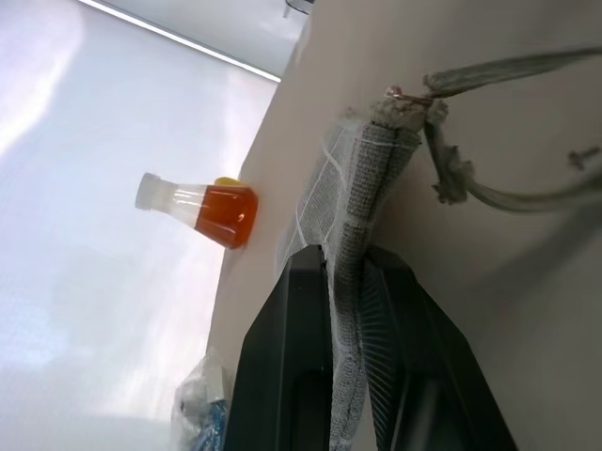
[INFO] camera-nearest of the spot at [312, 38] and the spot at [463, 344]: spot at [463, 344]
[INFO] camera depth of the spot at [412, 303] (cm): 6.9
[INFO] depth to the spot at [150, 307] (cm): 75.8
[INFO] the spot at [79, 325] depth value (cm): 69.4
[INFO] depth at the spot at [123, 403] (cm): 65.9
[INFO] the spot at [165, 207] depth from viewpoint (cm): 53.6
